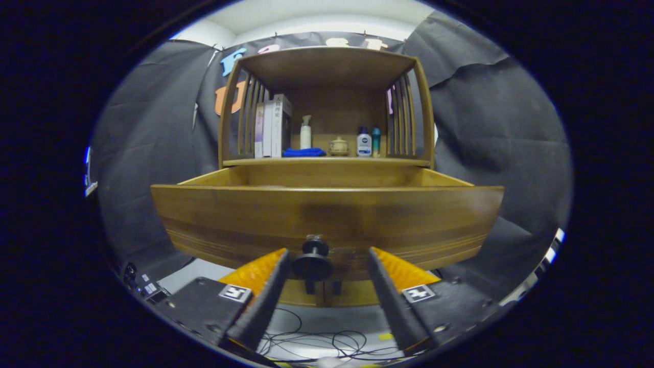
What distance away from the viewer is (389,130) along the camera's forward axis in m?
0.627

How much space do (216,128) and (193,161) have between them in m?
0.321

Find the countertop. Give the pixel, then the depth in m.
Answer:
(327, 161), 0.352 m

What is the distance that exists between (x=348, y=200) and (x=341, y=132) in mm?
587

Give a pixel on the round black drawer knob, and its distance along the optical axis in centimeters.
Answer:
[312,258], 12.3 centimeters

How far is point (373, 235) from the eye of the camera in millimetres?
160

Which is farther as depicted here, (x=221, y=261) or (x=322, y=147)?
(x=322, y=147)

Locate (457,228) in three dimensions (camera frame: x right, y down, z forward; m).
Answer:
(0.165, 0.064, 0.161)

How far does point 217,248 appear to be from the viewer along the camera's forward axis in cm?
16.4

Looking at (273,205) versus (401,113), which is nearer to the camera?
(273,205)

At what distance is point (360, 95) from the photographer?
0.623 meters

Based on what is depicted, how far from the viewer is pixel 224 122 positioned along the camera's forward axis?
1.080 feet

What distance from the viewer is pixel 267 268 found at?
0.102m

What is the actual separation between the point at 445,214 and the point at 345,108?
2.130 ft

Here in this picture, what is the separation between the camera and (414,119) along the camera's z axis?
0.416 metres

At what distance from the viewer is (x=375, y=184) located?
374mm

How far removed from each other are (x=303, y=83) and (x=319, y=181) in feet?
1.695

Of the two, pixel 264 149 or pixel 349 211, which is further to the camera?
pixel 264 149

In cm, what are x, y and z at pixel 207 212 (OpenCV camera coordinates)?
(-14.5, 3.6, 14.9)
